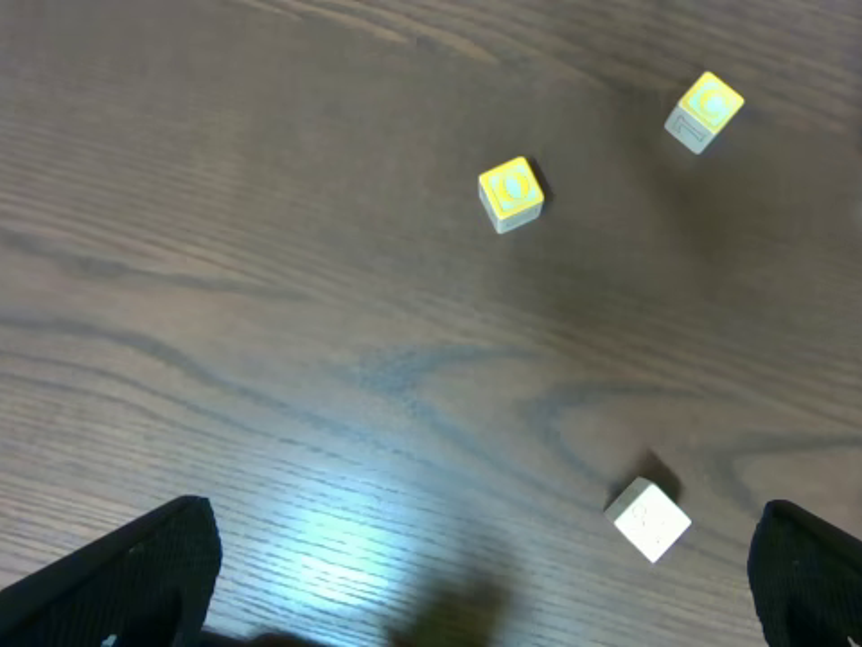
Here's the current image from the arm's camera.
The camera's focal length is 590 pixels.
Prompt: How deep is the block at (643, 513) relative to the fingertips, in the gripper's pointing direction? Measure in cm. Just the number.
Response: 16.4

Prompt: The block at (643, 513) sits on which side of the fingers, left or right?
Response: right

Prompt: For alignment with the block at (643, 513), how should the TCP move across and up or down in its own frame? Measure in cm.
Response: 8.8 to the right, 15.5 down

